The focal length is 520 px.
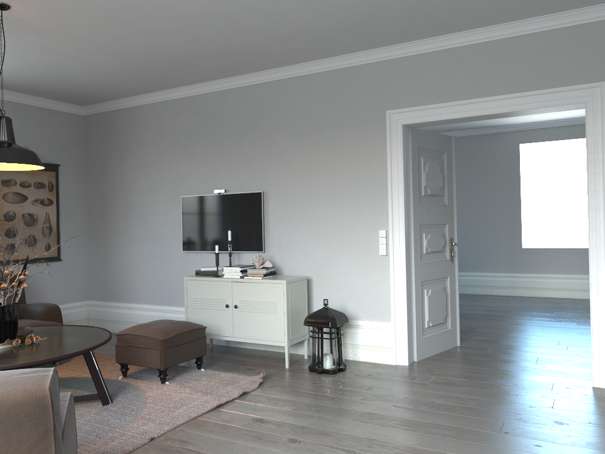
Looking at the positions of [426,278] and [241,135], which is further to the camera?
[241,135]

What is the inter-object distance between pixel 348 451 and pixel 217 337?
2.29 m

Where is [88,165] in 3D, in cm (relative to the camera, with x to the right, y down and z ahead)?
(-265, -72, 648)

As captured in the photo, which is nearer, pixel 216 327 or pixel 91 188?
pixel 216 327

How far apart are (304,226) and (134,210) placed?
2272 mm

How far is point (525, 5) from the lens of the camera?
3.69 metres

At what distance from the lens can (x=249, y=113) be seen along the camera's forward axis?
5.29m

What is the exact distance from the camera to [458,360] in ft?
15.1

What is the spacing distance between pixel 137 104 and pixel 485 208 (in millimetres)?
5695

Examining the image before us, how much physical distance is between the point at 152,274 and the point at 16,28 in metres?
2.94

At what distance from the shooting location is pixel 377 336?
15.1 feet

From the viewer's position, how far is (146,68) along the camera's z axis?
16.2ft

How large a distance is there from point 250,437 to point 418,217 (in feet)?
8.12

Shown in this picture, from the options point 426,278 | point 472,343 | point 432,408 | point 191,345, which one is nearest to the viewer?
point 432,408

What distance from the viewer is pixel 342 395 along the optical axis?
3753 millimetres

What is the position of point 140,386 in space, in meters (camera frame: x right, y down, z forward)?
(-1.26, 1.26, 4.06)

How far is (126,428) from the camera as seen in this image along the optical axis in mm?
3219

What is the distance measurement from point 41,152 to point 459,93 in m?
4.61

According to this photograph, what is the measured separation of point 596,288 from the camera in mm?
3797

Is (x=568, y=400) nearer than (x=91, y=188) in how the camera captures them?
Yes

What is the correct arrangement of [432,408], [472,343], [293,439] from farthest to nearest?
[472,343]
[432,408]
[293,439]

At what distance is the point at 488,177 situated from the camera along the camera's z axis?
8.63 m

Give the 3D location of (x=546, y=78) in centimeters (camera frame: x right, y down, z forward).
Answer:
(184, -110, 396)
